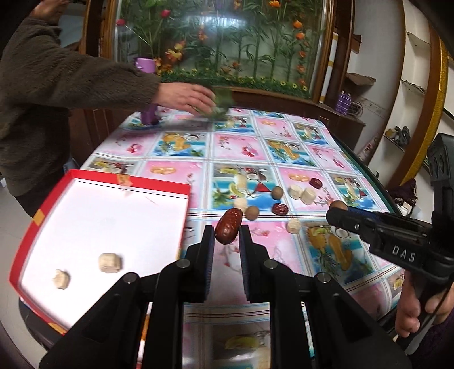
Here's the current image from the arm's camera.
Query: Looking at the picture, what's the actual width of the dark red date @ (228, 226), in mm? Number only.
Result: 15
Query: Who is nearer to the camera, the dark red date @ (228, 226) or the purple bottle @ (149, 113)?
Result: dark red date
Query: At what distance from the camera does the red box @ (186, 216) appear, in mm? Number only.
Result: 254
